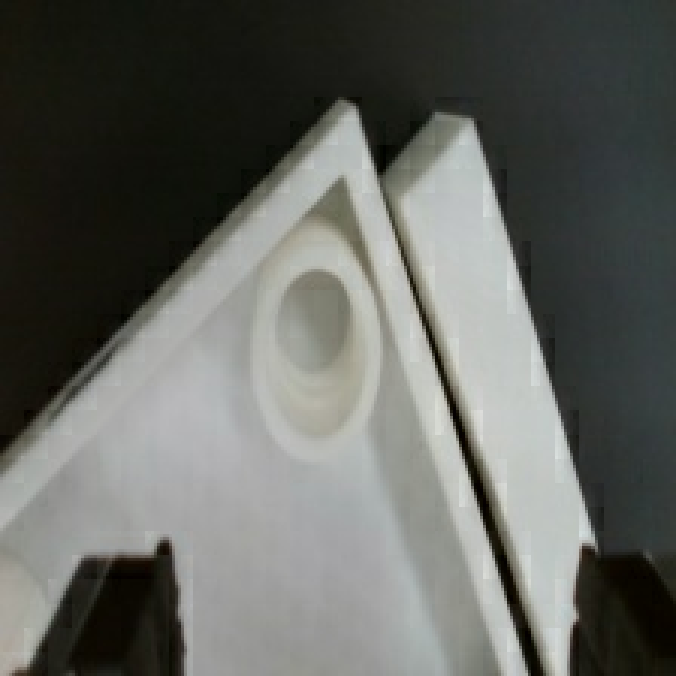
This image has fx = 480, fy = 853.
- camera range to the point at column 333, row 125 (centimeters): 11
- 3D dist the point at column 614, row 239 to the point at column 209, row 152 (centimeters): 13
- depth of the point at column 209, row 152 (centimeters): 14
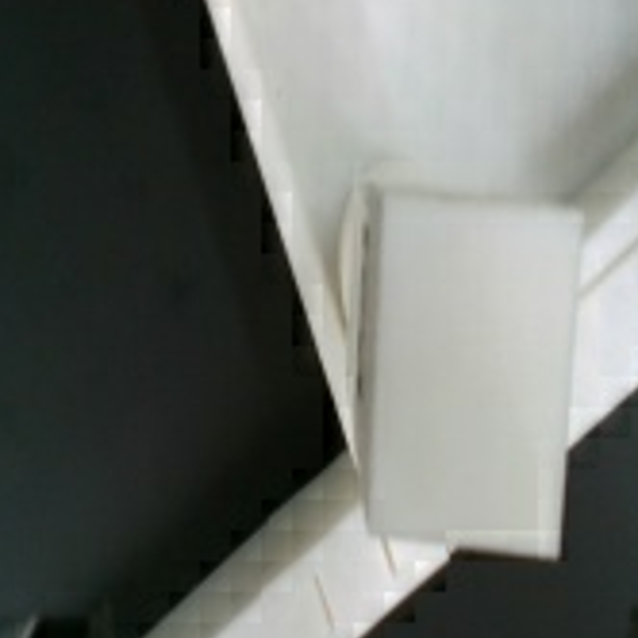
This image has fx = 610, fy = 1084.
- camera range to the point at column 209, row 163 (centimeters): 19
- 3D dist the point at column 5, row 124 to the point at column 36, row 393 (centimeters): 5
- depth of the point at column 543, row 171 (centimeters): 18
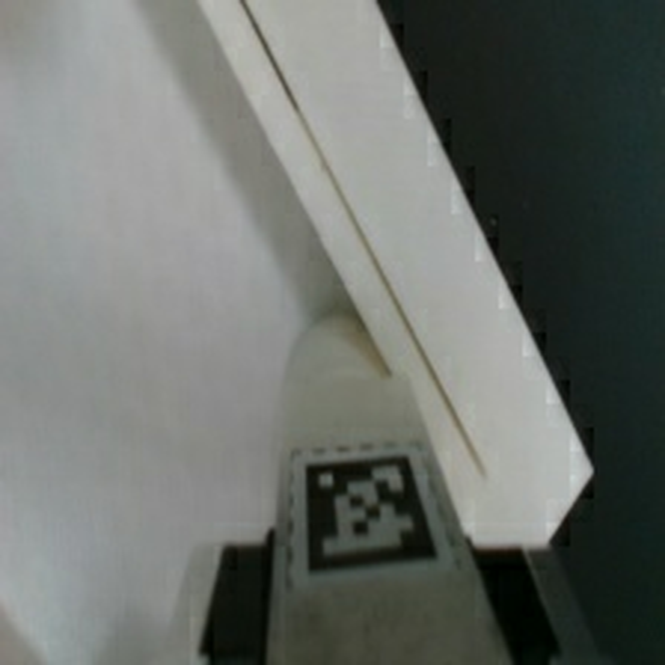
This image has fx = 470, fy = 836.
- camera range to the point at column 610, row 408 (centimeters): 15
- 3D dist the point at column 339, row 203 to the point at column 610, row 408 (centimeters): 10
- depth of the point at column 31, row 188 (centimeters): 13
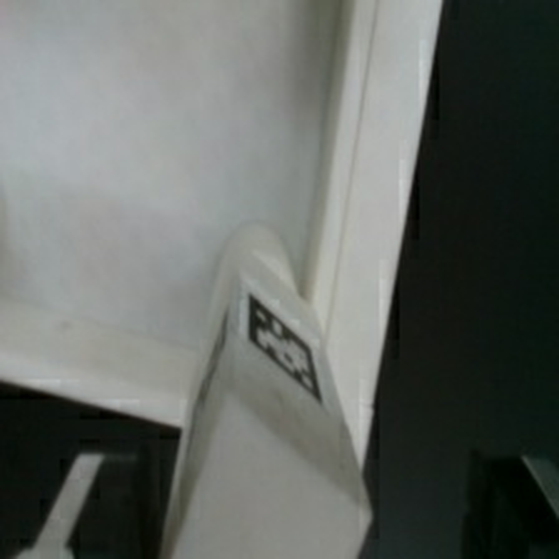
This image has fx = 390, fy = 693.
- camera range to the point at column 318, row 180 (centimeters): 15
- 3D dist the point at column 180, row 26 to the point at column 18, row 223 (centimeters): 8
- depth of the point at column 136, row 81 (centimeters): 15
